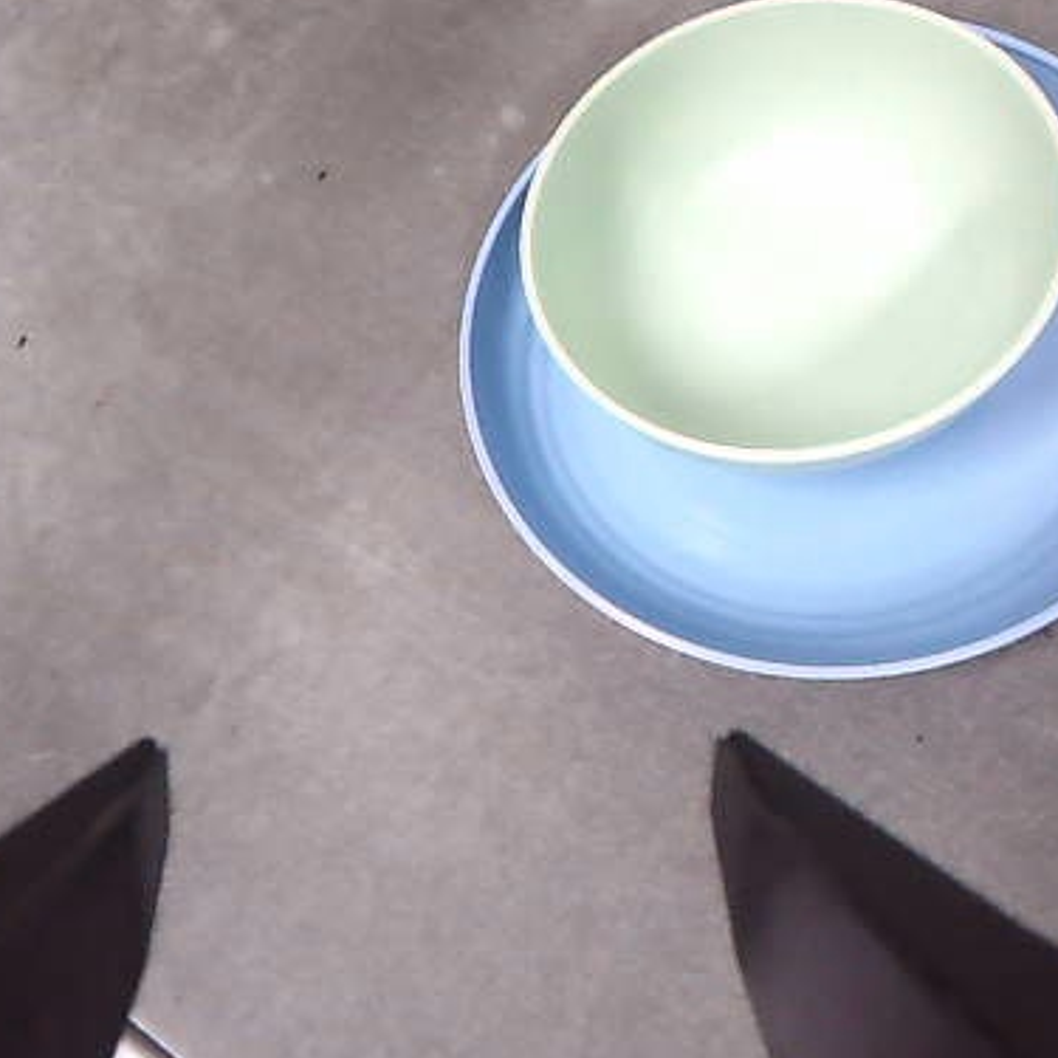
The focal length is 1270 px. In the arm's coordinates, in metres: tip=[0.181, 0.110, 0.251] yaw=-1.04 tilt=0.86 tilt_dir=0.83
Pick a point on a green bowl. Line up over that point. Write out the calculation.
Green bowl: at (802, 224)
Spot straight below the gripper: (716, 961)
Gap right in the image ≈ 0.044 m
Gap up in the image ≈ 0.209 m
Image right, in the arm's axes = (cos(yaw), sin(yaw)) = (cos(-1.04), sin(-1.04)) = (0.506, -0.862)
Image up, in the arm's axes = (-sin(yaw), cos(yaw)) = (0.862, 0.506)
Move = gap right × image right + gap up × image up = 0.044 × (0.506, -0.862) + 0.209 × (0.862, 0.506) = (0.202, 0.068) m
Target = tip + move = (0.181, 0.110) + (0.202, 0.068) = (0.383, 0.178) m
Distance to move = √(0.202² + 0.068²) = 0.213 m
Lined up before the move (within 0.02 m)? 0.213 ≥ 0.02, so no
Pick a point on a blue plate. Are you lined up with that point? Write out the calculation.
Blue plate: at (847, 548)
Spot straight below the gripper: (716, 961)
Gap right in the image ≈ 0.045 m
Gap up in the image ≈ 0.105 m
Image right, in the arm's axes = (cos(yaw), sin(yaw)) = (cos(-1.04), sin(-1.04)) = (0.506, -0.862)
Image up, in the arm's axes = (-sin(yaw), cos(yaw)) = (0.862, 0.506)
Move = gap right × image right + gap up × image up = 0.045 × (0.506, -0.862) + 0.105 × (0.862, 0.506) = (0.113, 0.014) m
Target = tip + move = (0.181, 0.110) + (0.113, 0.014) = (0.294, 0.124) m
Distance to move = √(0.113² + 0.014²) = 0.114 m
Lined up (within 0.02 m)? 0.114 ≥ 0.02, so no
